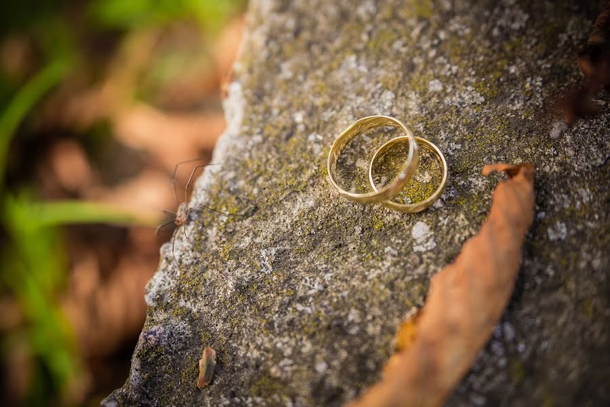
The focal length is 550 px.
- the depth at the small dried leaf fragment located at (207, 367) in centimetres?
- 11.5 centimetres
- How far are the green grass blade located at (86, 214) and the small dried leaf fragment located at (207, 367) from each other in centimetres?
- 8.2 centimetres
- What is the distance between the camera and the surface at (501, 93) in centimetres?
- 12.7 centimetres
- Let me know whether the green grass blade located at (86, 214) is farther from the camera than 40 centimetres. (Y/N)
- N
- depth of the surface at (593, 85)
(in centimetres)
- 12.2 centimetres
